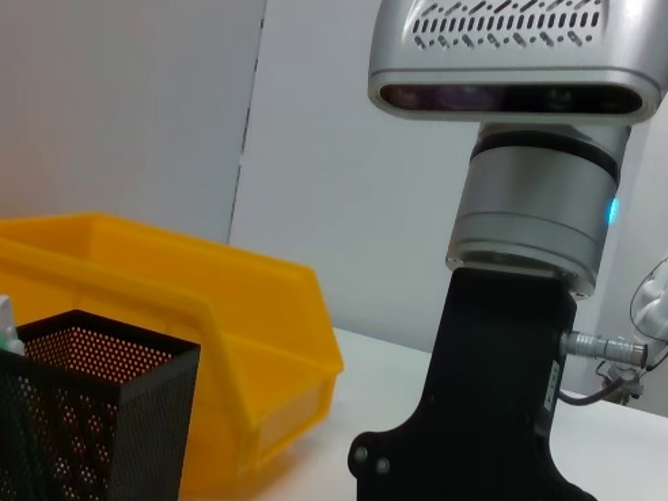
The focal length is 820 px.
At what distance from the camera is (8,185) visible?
0.56 m

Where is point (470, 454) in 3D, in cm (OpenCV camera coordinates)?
(5.3, 7.9, 31.9)

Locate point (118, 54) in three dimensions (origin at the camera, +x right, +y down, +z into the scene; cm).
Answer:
(-16.7, -15.2, 64.7)

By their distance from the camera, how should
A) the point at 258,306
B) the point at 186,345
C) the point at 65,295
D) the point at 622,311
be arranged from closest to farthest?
the point at 186,345 < the point at 65,295 < the point at 258,306 < the point at 622,311

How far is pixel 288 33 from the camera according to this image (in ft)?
2.83

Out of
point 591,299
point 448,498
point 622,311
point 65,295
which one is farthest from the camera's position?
point 622,311

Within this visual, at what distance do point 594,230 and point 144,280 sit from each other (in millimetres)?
235

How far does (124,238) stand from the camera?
59.4 cm

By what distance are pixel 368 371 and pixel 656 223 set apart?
1993 mm

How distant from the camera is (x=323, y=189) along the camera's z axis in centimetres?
87.7

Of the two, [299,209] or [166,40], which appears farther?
[299,209]

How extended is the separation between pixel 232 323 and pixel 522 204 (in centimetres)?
29.4

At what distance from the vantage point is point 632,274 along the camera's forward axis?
2546 mm

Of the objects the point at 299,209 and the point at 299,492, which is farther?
the point at 299,209

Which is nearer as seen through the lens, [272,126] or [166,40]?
[166,40]

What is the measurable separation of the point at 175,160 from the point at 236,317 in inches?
9.77

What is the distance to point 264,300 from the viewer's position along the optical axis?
0.56 meters

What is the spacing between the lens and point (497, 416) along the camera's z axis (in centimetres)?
31.9

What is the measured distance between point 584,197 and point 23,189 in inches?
15.86

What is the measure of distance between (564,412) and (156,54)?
0.47 m

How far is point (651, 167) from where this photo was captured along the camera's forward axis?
2492mm

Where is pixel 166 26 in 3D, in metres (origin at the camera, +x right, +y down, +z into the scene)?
(-0.141, -0.188, 0.701)

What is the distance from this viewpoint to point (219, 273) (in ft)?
1.87
